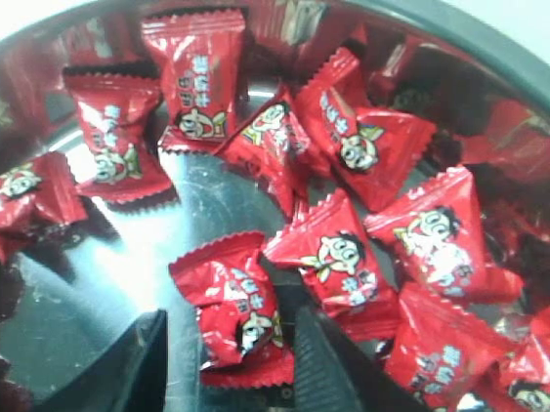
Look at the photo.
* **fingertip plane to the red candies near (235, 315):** 1.0 cm.
